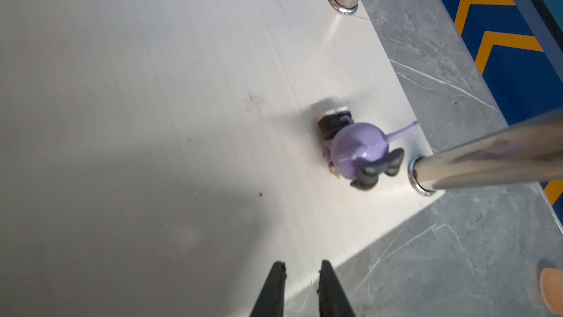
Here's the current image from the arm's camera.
Input: In order to align with the purple figurine at pixel <361, 157>, should the arm translate left or right? Reply in plain English.
Output: Going by the photo, right.
Input: Could you estimate how far the purple figurine at pixel <361, 157> is from the camera? Reply in plain English.
Output: Depth: 12 cm.
Input: Does the hand have to go higher or lower in its camera image to point at the purple figurine at pixel <361, 157>? Reply in plain English.
Output: Head up to aim at the purple figurine at pixel <361, 157>.
